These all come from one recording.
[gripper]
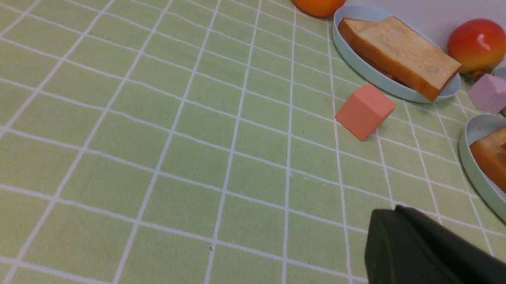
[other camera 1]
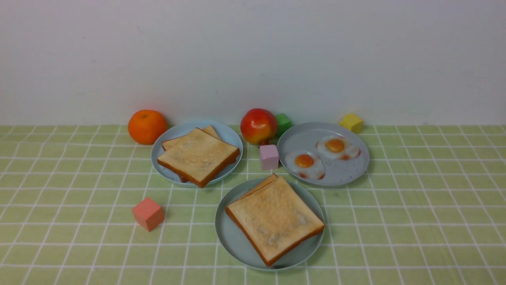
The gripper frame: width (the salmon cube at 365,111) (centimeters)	4.7
